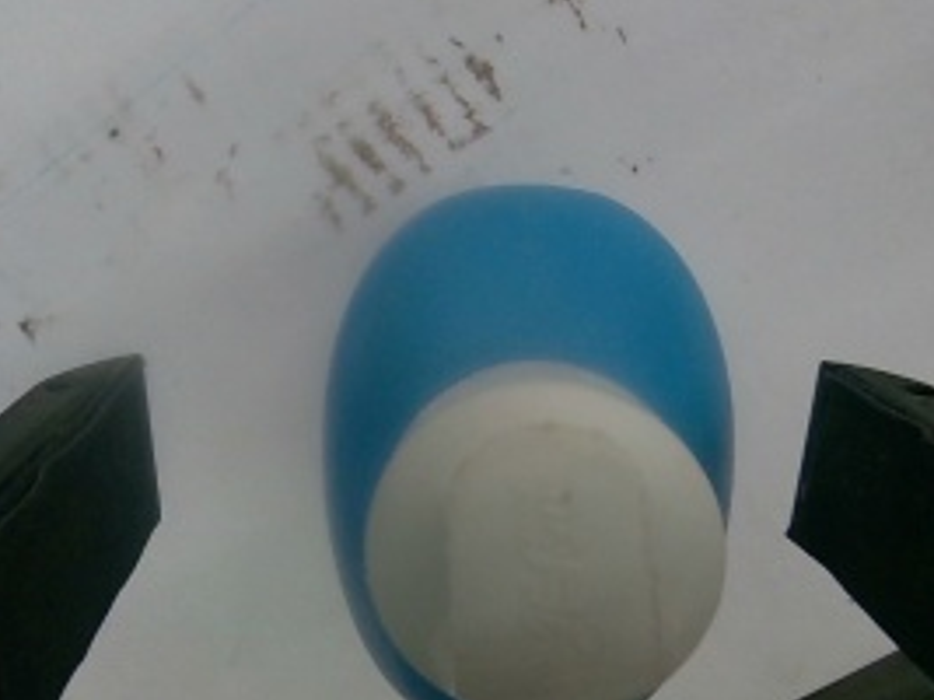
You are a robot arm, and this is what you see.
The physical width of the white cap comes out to 1.2 inches.
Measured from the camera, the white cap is 2.3 inches away.
